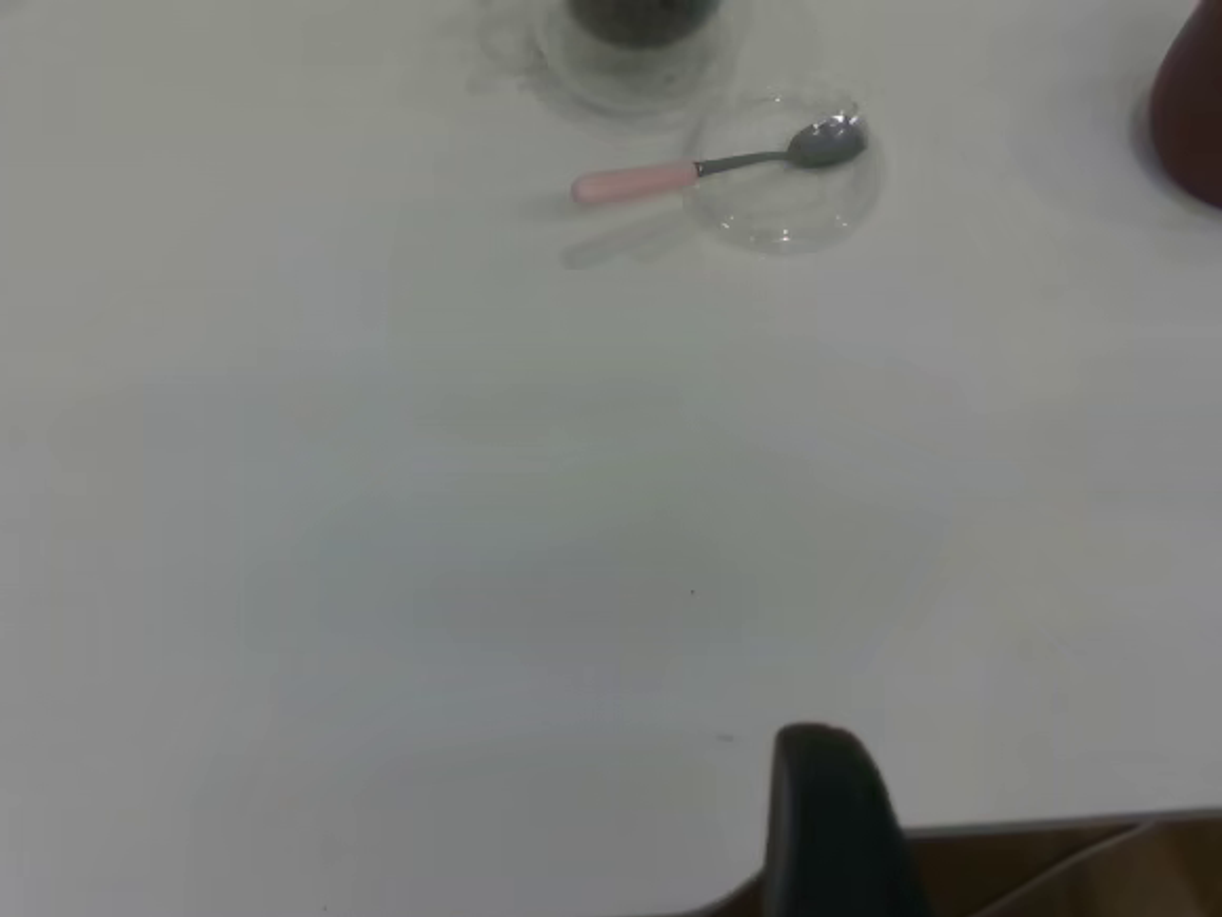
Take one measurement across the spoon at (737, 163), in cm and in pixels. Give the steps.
True size ~ 13.4 cm
Edge pixels: (578, 202), (864, 133)
Apparent size = sqrt((864 - 578)**2 + (202 - 133)**2) = 294 px
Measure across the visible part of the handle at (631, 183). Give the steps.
True size ~ 5.7 cm
Edge pixels: (571, 192), (696, 174)
Apparent size = sqrt((696 - 571)**2 + (192 - 174)**2) = 126 px
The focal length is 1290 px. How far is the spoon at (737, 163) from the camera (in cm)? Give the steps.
Depth = focal length * true size / apparent size = 1290 * 13.4 / 294 = 58.8 cm
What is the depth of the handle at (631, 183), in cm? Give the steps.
Depth = focal length * true size / apparent size = 1290 * 5.7 / 126 = 58.4 cm
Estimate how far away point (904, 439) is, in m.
0.525
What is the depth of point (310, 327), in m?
0.560
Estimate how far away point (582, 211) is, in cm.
58.0
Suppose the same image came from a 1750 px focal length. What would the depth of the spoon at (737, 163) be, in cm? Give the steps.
Depth = focal length * true size / apparent size = 1750 * 13.4 / 294 = 79.8 cm
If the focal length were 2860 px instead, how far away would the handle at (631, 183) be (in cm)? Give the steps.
Depth = focal length * true size / apparent size = 2860 * 5.7 / 126 = 129.4 cm
